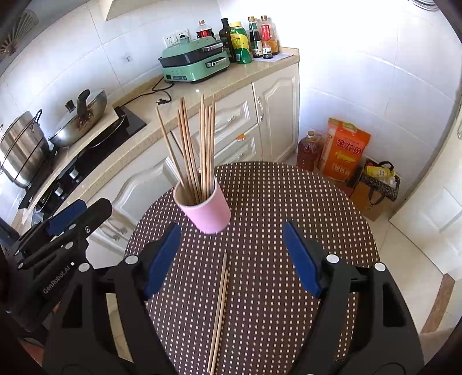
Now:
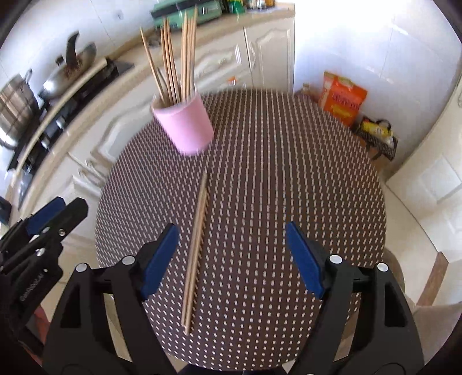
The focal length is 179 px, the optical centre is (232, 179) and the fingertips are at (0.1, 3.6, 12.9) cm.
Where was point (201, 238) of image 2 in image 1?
[223, 309]
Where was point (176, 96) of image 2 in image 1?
[197, 186]
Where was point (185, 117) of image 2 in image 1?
[207, 210]
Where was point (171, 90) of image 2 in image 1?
[191, 178]
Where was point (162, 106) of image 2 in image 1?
[183, 193]
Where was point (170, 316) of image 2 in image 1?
[197, 364]
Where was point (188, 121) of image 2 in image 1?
[210, 212]
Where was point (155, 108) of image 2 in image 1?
[179, 202]
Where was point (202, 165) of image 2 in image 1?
[222, 246]
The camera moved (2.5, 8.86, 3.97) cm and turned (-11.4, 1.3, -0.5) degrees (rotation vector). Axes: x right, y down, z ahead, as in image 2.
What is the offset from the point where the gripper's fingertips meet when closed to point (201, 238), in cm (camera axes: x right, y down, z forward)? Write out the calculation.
Match in image 1: (223, 309)
Lens distortion: too large to triangulate
Depth by eye ≈ 27.8 cm
Right of the camera ≈ -5.1 cm
Down from the camera ≈ 9.7 cm
Offset = (right, down, depth) - fingertips = (-5.1, 9.7, 27.8) - (0.1, 3.6, 12.9) = (-5.2, 6.1, 14.9) cm
If I closed now, would that point be between the fingertips? no
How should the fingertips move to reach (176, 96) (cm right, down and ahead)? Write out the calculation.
Match in image 1: (197, 186)
Lens distortion: too large to triangulate
Depth by eye ≈ 27.7 cm
Right of the camera ≈ -9.7 cm
Down from the camera ≈ -14.5 cm
Offset = (right, down, depth) - fingertips = (-9.7, -14.5, 27.7) - (0.1, 3.6, 12.9) = (-9.8, -18.1, 14.8) cm
If I closed now, would that point be between the fingertips? no
